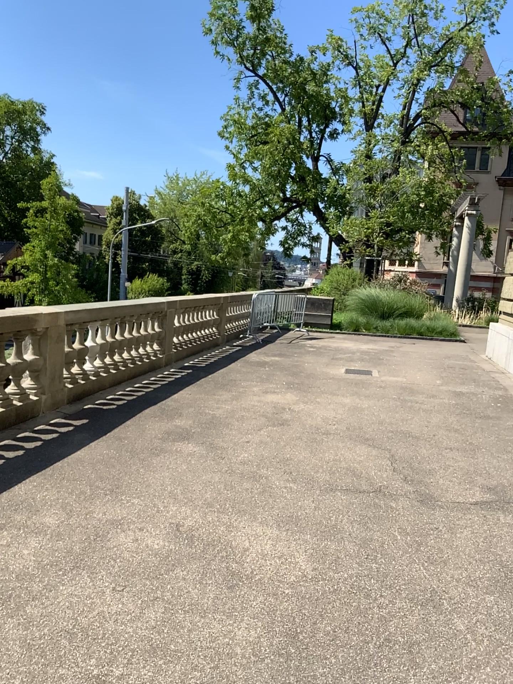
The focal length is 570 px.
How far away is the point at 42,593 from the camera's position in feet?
9.02

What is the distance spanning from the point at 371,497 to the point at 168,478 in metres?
1.48

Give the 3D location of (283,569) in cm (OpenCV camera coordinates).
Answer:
(15, 123, 300)

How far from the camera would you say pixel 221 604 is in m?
2.67

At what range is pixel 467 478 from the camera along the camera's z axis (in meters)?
4.22

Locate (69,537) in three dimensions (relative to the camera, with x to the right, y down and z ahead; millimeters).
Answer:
(-1063, 1158, 3264)

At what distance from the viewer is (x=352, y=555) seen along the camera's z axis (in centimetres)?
315

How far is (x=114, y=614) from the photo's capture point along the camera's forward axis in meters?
2.56

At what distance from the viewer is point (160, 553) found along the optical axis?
316 centimetres

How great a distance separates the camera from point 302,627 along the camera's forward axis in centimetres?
249

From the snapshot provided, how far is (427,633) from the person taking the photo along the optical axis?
8.31ft

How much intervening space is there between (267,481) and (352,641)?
192cm

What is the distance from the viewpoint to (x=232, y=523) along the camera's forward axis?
3.57 meters

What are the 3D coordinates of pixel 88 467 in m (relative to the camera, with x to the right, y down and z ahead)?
(-1.24, 0.99, 4.24)

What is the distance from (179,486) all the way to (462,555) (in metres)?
1.96
